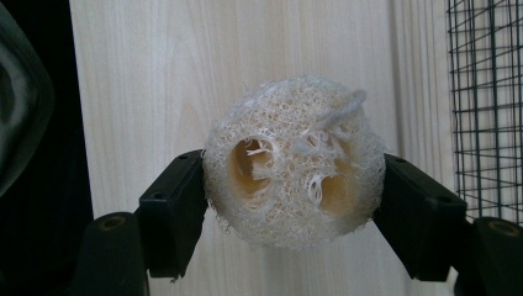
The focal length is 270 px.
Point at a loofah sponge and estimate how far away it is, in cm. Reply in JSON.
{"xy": [295, 162], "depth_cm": 7.3}
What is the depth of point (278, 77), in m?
0.18
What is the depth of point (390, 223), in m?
0.08
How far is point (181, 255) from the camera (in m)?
0.07
